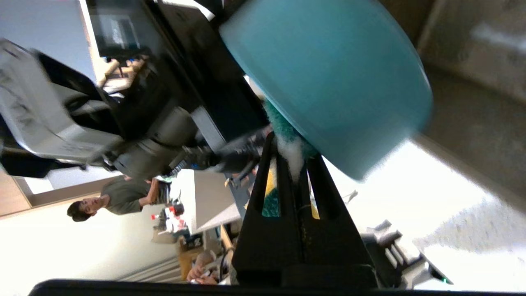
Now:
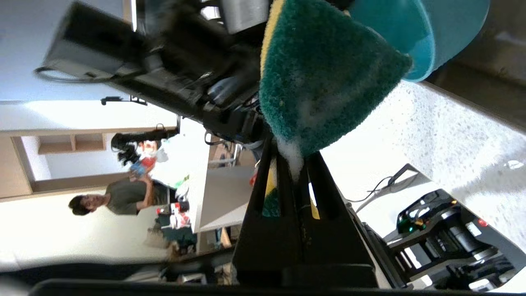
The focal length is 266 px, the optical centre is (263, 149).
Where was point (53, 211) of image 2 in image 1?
[54, 221]
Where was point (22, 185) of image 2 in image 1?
[20, 200]
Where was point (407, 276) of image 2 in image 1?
[400, 270]
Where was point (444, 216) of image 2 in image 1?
hidden
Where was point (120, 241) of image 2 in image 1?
[128, 242]
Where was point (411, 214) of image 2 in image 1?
hidden
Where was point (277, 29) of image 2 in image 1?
moved
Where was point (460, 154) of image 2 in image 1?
[419, 198]
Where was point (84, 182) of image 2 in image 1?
[82, 190]
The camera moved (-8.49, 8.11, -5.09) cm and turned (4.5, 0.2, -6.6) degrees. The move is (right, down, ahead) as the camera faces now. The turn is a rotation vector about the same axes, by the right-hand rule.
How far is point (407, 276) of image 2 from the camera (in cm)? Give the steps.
Same point in image 1: (400, 270)
Lens distortion: small
Without the rotation = (400, 270) rotated by (-4.5, -0.2, 6.6) degrees = (388, 312)
Parallax in y = 312 − 276 = 36 px
Pixels from centre = 312 − 149 = 163 px
Depth = (focal length × move down − pixels from centre × move ahead) / parallax = (266 × 8.11 − 163 × (-5.09)) / 36 = (2157.26 − (-829.67)) / 36 = 2986.93 / 36 = 83.0 cm
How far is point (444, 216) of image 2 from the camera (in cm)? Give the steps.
Same point in image 1: hidden, so can't triangulate
Depth by eye ≈ 94.1 cm
